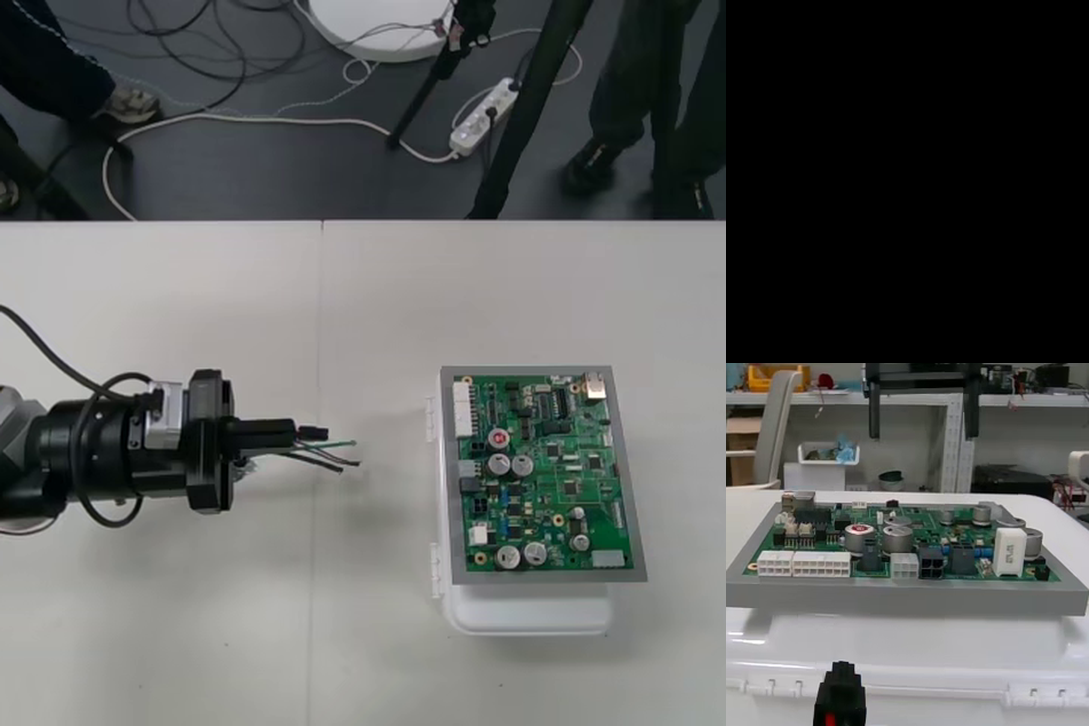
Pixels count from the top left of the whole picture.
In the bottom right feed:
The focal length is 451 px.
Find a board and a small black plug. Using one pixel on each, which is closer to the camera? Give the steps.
Board: at (906, 557), depth: about 24.9 cm
Small black plug: at (838, 703), depth: about 12.0 cm
Depths: 12.0 < 24.9
Closer: small black plug
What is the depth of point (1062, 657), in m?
0.24
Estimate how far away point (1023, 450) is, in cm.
298.5
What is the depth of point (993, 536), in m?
0.30
